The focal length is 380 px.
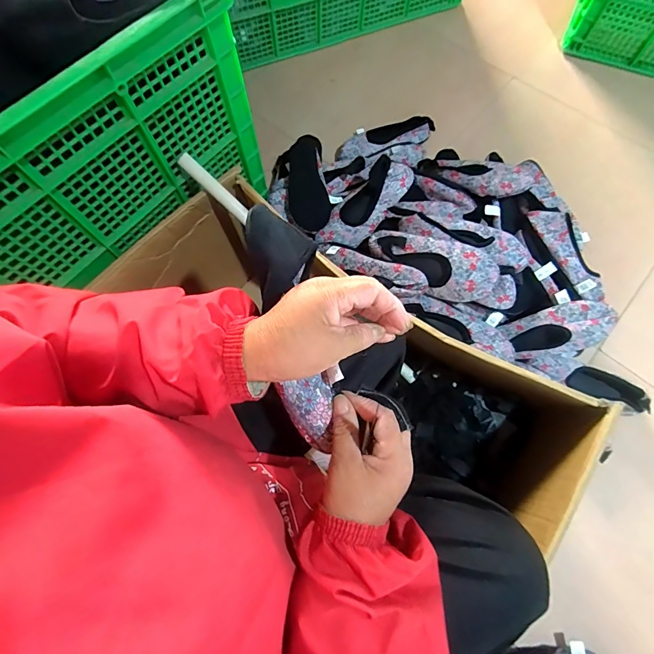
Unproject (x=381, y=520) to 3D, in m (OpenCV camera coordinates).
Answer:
(0.043, 0.152, 0.301)

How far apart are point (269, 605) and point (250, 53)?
1336 mm

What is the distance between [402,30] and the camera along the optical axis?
48.98 inches

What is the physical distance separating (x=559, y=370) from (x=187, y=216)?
2.608 feet

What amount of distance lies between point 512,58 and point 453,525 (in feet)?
4.57

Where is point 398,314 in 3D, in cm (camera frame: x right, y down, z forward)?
(5.8, -1.0, 30.8)

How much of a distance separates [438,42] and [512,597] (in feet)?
4.82

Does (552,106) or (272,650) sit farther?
(552,106)

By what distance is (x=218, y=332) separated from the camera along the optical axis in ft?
0.93

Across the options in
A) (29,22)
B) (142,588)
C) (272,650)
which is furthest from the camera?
(29,22)

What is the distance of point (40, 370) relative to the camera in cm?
26.8

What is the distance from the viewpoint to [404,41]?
121.9 cm

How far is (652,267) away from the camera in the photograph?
96.3 cm

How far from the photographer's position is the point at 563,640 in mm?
695

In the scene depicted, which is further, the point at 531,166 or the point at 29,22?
the point at 531,166

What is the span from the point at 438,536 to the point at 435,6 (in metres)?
1.53

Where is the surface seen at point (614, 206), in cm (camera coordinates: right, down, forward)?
(76.6, -32.1, 102.2)

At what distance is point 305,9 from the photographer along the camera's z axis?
1.08 metres

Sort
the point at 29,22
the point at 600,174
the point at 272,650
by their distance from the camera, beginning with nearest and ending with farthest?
1. the point at 272,650
2. the point at 29,22
3. the point at 600,174

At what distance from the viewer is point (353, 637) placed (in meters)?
0.28

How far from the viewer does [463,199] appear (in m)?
0.84

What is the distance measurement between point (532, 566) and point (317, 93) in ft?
3.92

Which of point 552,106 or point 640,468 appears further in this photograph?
point 552,106
